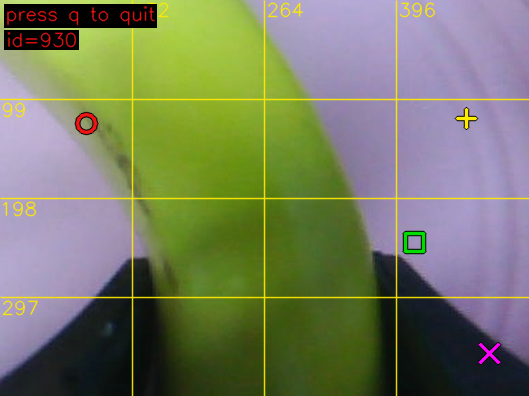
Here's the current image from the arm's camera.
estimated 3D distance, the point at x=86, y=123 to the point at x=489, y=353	6.1 cm
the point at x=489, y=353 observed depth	8.3 cm
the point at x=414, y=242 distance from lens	16.6 cm
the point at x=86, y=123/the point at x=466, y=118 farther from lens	the point at x=466, y=118
